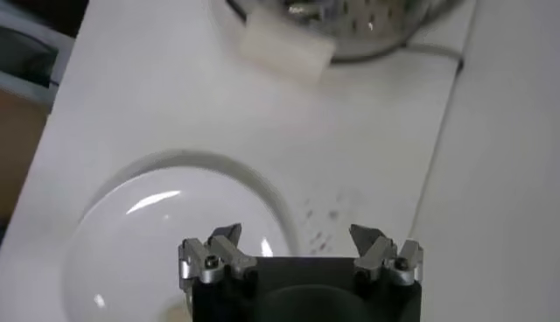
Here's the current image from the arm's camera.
[request] What's the range from the camera to the plate at column 157, row 227?
(A) 42.8cm (B) 91.3cm
[reply] (A) 42.8cm
[request] What's the range from the camera to pixel column 15, row 102?
(A) 102.5cm (B) 144.7cm
[reply] (A) 102.5cm
[request] What's the range from the camera to pixel column 386, row 94?
(A) 102.4cm (B) 24.2cm (C) 49.7cm (D) 11.7cm
[reply] (C) 49.7cm
